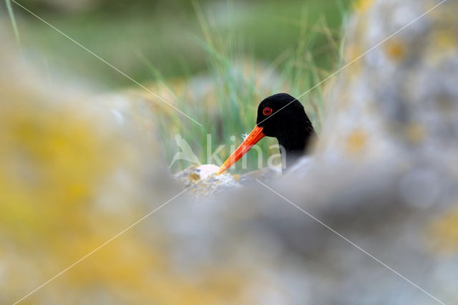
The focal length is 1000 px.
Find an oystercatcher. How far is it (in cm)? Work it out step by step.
Position in the image: (280, 127)
Opposite edges: (217, 172), (305, 112)
Span in pixels = √((305 - 217)² + (172 - 112)²) = 107 px
True span ≈ 12.3 cm
Distance from the camera = focal length · true span / span in pixels = 1000 · 12.3 / 107 = 115.0 cm
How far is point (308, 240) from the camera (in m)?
0.70
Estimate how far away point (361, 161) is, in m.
0.72
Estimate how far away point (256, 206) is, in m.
0.70
